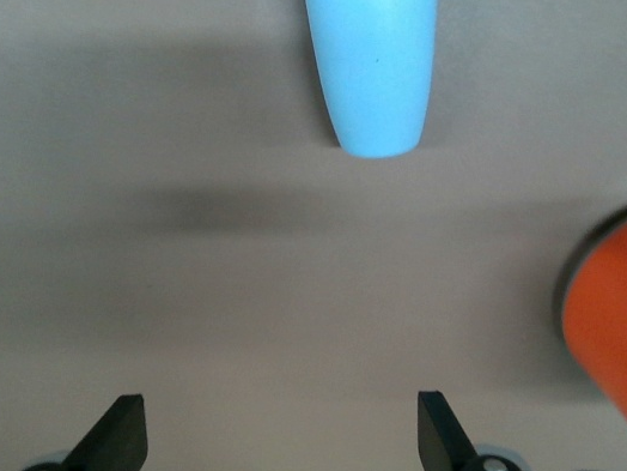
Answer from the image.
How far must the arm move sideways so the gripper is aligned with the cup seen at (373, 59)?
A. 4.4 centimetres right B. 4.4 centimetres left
A.
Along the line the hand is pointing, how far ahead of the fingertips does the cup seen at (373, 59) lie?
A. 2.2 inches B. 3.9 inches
B.
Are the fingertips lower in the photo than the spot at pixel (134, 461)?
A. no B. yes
A.
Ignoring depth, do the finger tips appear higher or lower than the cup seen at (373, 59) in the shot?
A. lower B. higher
A.
